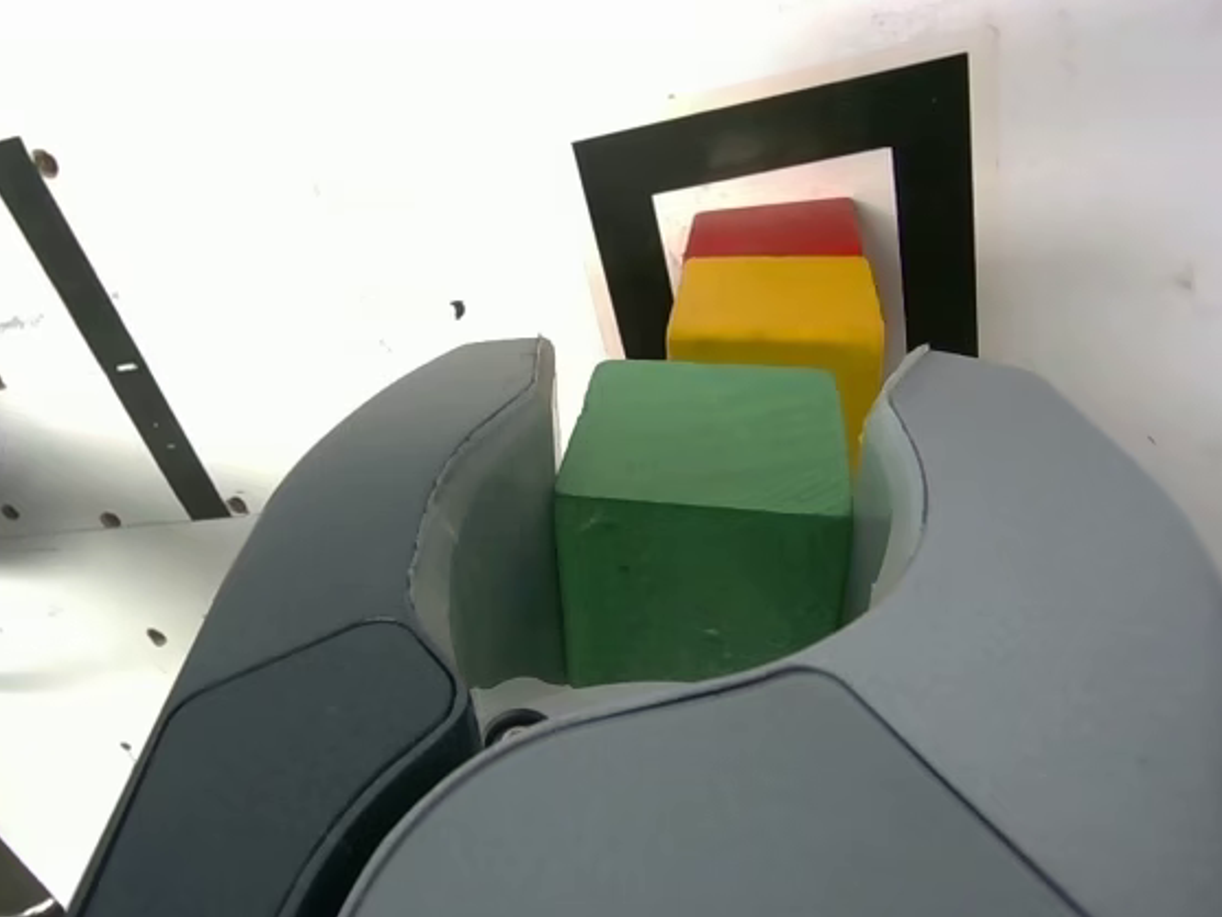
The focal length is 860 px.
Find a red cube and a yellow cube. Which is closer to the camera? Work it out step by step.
Red cube: pixel (771, 231), depth ≈ 20.8 cm
Yellow cube: pixel (775, 323), depth ≈ 16.6 cm
Depths: 16.6 < 20.8
Closer: yellow cube
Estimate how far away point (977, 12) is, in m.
0.194
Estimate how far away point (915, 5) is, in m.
0.196
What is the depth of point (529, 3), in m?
0.214
